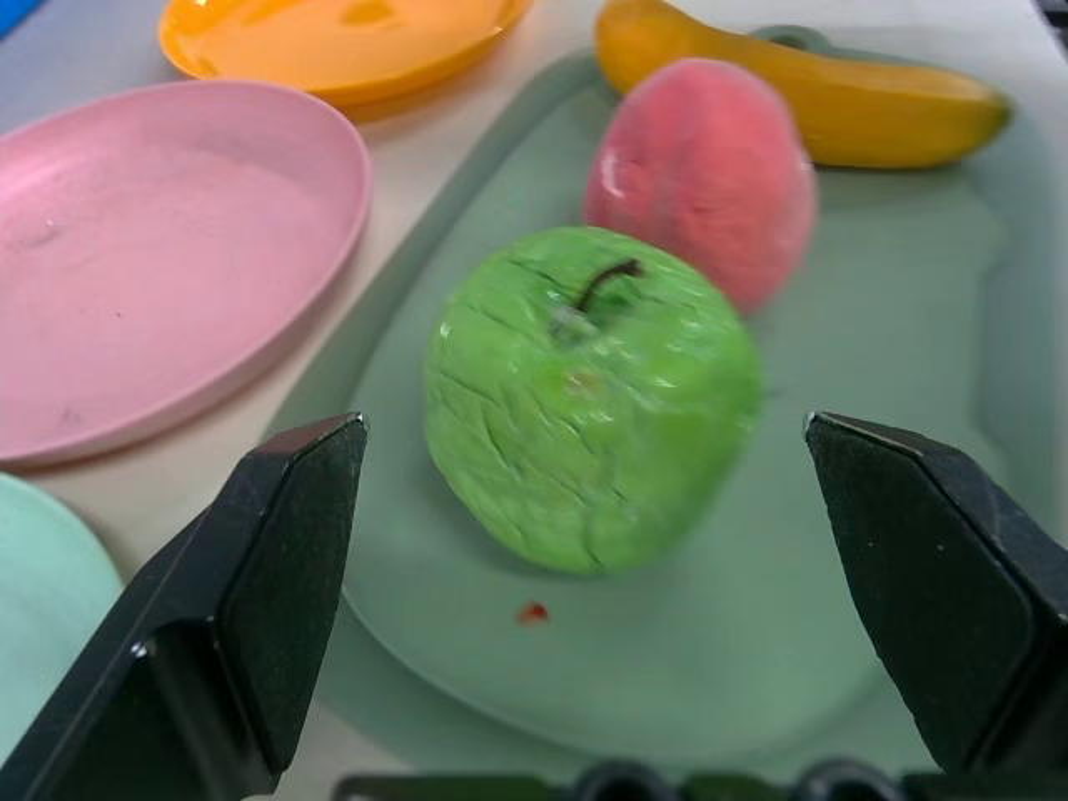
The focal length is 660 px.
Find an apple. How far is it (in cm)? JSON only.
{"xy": [591, 374], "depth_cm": 12.1}
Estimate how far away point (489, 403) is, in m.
0.13
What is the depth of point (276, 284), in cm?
23.3
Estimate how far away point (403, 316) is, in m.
0.22
